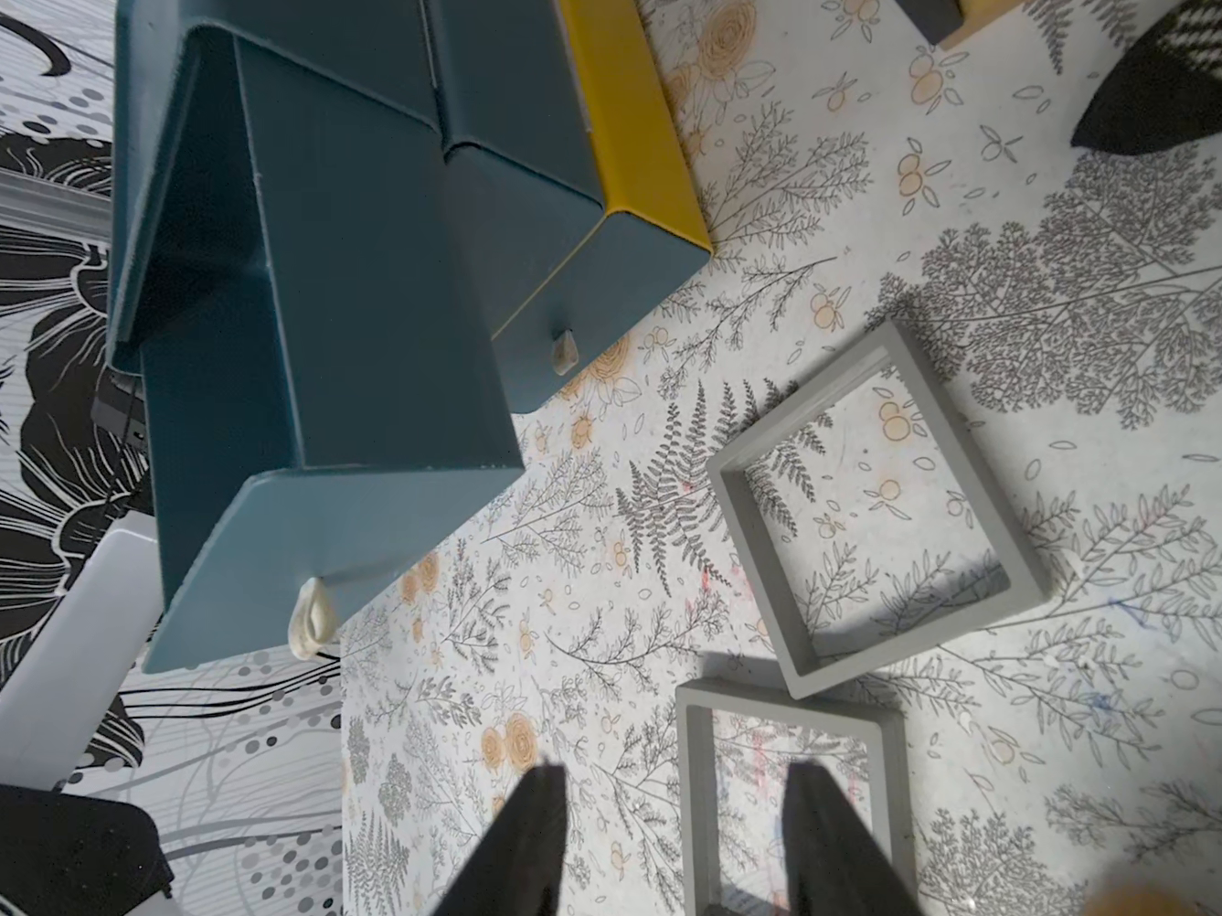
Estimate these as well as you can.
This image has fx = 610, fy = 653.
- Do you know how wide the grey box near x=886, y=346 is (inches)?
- About 4.3in.
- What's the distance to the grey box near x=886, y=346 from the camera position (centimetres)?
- About 24.0cm.
